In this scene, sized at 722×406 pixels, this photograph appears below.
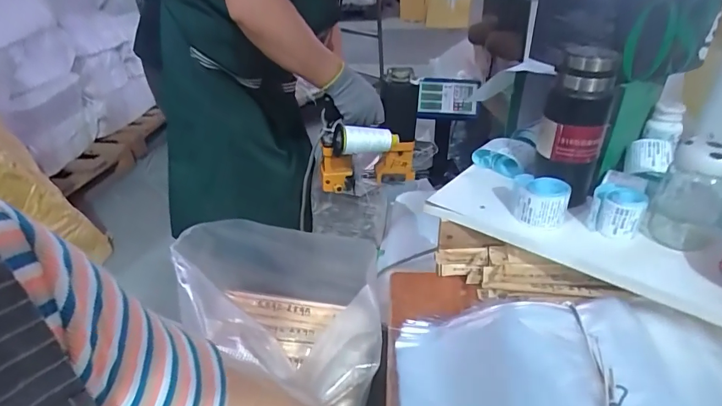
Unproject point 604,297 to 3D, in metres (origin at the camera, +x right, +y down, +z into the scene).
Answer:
(0.310, 0.120, 0.551)

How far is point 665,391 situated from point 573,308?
12.5 cm

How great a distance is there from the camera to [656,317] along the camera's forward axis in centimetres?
52.9

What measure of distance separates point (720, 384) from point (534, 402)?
0.210 m

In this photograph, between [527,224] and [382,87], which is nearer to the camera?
[527,224]

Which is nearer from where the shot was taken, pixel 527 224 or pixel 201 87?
pixel 527 224

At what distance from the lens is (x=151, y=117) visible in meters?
2.143

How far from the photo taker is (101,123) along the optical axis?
208.8cm

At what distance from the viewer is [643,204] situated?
21.21 inches

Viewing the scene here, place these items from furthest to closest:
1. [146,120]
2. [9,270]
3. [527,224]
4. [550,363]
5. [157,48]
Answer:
[146,120] → [157,48] → [527,224] → [550,363] → [9,270]

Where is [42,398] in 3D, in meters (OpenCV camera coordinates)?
(-0.129, 0.079, 0.175)

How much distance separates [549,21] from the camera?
66.0 centimetres

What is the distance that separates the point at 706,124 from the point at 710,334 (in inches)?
13.70

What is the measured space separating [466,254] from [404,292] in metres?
0.111

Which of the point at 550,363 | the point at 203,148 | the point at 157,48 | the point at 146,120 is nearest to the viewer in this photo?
the point at 550,363

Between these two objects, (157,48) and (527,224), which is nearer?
(527,224)

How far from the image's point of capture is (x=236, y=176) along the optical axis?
101.9 cm

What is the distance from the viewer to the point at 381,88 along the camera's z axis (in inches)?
34.52

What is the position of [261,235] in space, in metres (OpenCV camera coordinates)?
(-0.148, 0.049, 0.644)

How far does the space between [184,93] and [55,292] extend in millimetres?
788

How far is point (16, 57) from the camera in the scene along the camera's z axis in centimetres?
171.8

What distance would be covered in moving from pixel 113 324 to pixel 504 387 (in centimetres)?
41.0

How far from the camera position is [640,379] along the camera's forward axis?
467mm
